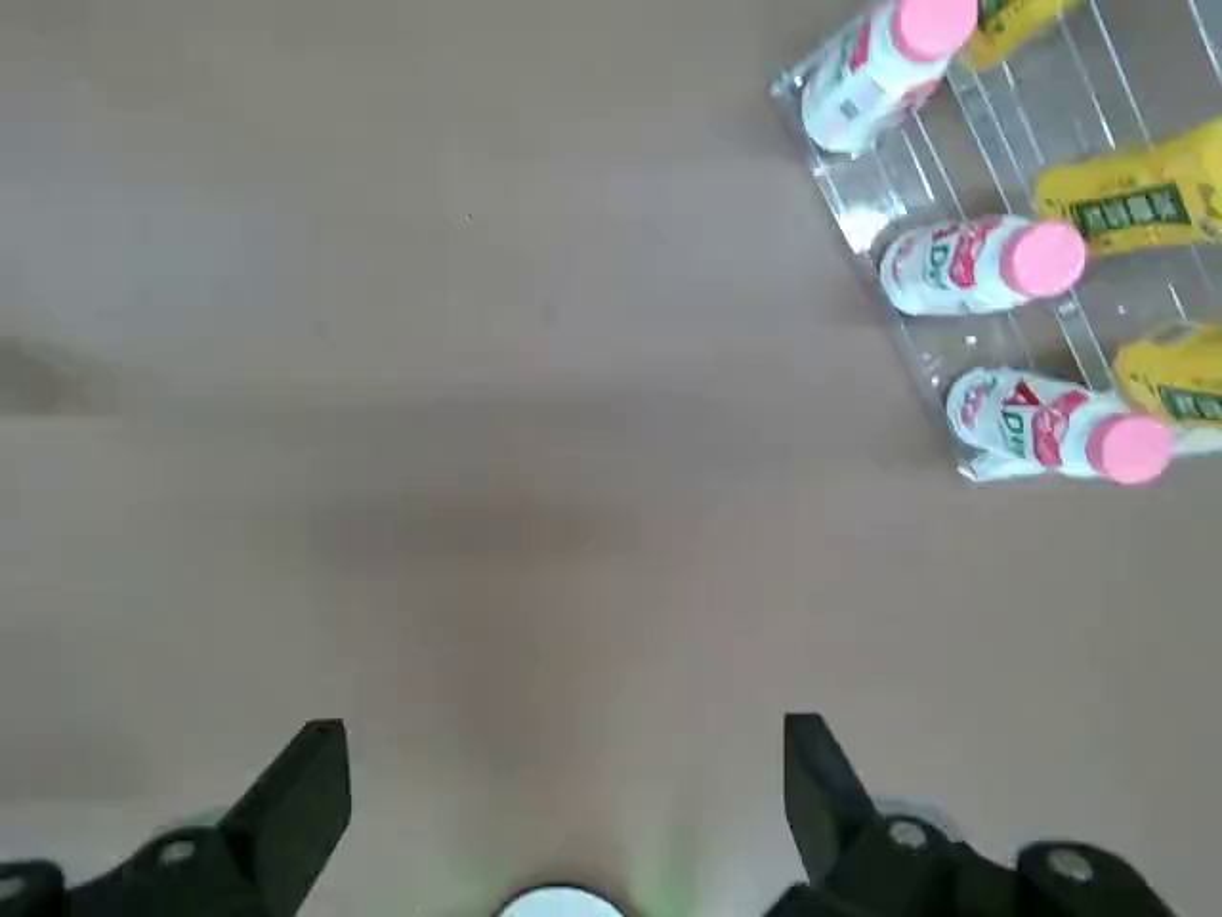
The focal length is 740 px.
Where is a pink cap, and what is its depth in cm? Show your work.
Pixel: (1045, 256)
Edges: (1044, 222), (1044, 297)
Size in pixels = 297 - 222 = 75 px
Physical size ≈ 3.9 cm
Depth = focal length × physical size / size in pixels = 740 × 3.9 / 75 = 38.5 cm
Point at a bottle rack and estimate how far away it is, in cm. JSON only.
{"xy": [1121, 75], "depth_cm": 49.8}
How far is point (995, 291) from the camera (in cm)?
42.6
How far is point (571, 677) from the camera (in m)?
0.68
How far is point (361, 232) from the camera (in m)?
0.60
